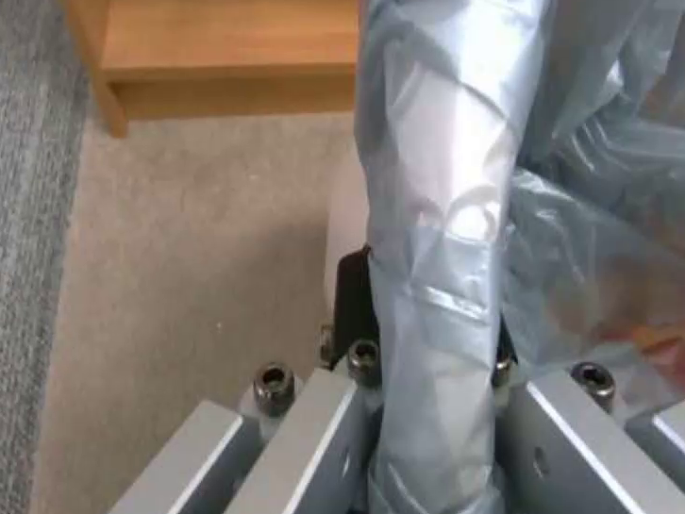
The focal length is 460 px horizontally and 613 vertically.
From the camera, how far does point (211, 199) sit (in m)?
0.454

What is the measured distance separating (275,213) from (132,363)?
0.160 meters

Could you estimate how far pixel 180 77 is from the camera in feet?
1.406

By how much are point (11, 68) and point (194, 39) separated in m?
0.214

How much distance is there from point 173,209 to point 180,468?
1.299 ft

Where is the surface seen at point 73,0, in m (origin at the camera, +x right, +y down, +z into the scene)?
(-0.212, -0.152, 0.366)

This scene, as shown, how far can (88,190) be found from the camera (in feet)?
1.466

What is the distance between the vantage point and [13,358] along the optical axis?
15.43 inches

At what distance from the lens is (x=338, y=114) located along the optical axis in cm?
50.1

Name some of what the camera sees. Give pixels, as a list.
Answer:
- bag [444, 272]

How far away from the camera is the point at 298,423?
86mm

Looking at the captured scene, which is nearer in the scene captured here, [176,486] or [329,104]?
[176,486]

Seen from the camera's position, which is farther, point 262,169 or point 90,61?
point 262,169

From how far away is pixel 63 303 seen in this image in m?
0.409

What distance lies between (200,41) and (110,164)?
128mm

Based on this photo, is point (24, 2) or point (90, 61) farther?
point (24, 2)

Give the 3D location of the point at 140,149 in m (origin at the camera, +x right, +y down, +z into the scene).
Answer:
(-0.202, -0.081, 0.466)

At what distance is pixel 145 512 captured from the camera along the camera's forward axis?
72mm
